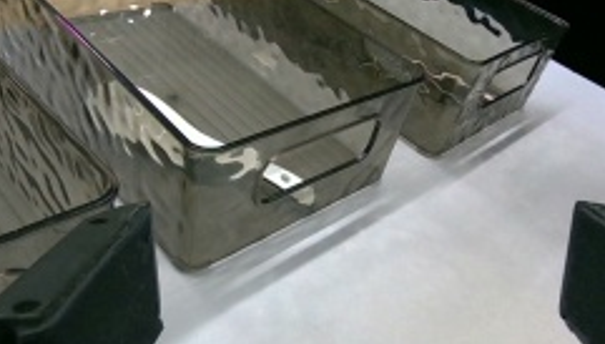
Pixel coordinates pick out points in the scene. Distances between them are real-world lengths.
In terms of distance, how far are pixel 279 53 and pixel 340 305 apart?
195mm

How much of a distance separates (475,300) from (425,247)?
1.62 inches

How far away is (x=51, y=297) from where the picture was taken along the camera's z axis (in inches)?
2.68

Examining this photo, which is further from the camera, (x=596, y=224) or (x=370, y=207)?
(x=370, y=207)

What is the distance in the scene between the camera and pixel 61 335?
66 millimetres

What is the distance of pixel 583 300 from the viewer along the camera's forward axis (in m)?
0.09

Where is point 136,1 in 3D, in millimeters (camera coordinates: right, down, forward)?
(-134, -139, 452)

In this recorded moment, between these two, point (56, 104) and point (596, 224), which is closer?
point (596, 224)

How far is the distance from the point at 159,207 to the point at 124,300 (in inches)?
6.83

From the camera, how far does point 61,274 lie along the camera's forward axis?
7.4cm

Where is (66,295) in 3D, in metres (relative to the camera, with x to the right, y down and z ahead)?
(-0.030, 0.016, 0.070)

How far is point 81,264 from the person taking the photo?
0.08 meters

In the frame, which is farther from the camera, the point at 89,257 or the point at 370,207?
the point at 370,207

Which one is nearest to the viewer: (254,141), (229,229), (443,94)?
(254,141)

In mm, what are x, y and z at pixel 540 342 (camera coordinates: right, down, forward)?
(122, 87, 271)

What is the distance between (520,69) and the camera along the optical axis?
396 millimetres

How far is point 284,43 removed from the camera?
1.244 feet

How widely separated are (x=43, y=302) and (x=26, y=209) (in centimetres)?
22.6

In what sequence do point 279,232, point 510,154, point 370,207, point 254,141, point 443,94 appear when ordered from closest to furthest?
point 254,141 → point 279,232 → point 370,207 → point 443,94 → point 510,154

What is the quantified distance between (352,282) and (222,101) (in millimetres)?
165

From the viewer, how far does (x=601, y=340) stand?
0.271ft

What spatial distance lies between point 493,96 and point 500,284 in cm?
15.1

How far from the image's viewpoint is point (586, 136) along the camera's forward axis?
45.3 centimetres
